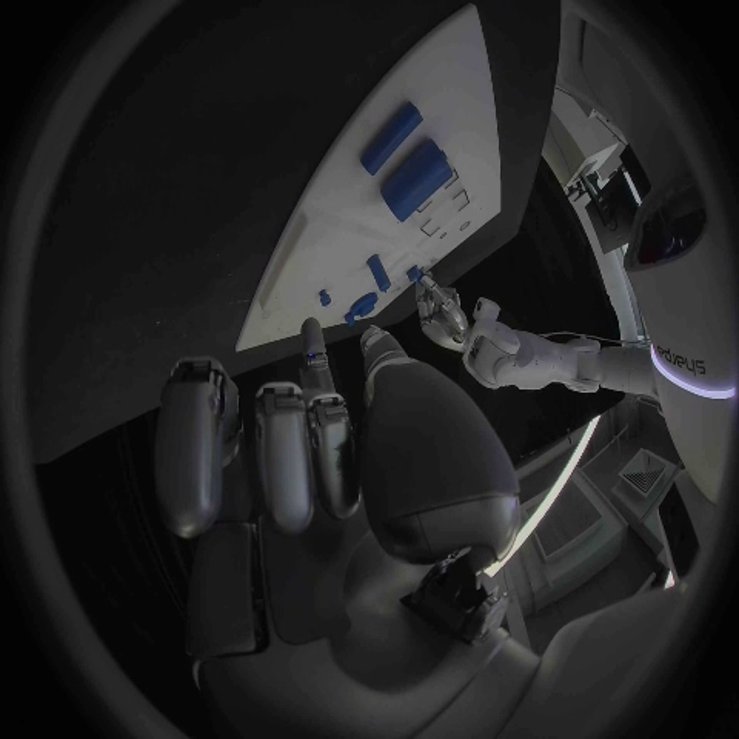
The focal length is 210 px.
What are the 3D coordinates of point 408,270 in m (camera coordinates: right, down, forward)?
(0.083, -0.147, 0.369)

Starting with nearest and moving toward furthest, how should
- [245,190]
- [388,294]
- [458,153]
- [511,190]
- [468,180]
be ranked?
[245,190], [458,153], [468,180], [511,190], [388,294]

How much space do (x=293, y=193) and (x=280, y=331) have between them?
0.673 ft

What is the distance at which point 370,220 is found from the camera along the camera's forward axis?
19.0 cm

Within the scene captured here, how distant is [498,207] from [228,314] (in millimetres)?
463

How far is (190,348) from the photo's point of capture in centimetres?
20.2

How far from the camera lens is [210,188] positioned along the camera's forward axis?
8.7 centimetres

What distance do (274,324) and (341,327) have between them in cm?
22.5

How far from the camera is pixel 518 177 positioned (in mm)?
229

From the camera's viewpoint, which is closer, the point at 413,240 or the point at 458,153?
the point at 458,153

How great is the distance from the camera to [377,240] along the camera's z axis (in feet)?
0.737

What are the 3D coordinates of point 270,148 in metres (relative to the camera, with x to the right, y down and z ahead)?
(-0.056, -0.106, 0.090)

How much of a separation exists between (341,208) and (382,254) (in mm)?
109

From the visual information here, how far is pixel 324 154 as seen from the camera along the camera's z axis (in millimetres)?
113

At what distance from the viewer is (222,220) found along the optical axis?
4.40 inches

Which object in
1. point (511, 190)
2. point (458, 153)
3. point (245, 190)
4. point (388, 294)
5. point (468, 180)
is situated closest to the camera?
point (245, 190)

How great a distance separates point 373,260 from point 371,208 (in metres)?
0.068

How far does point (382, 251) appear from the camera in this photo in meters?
0.251

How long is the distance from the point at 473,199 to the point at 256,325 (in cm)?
33.1

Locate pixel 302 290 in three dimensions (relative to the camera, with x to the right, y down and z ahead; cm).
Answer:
(-6.9, -7.0, 22.1)

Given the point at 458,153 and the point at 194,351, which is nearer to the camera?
the point at 458,153

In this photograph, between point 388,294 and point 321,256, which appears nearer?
point 321,256

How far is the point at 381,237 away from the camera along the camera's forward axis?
0.737ft
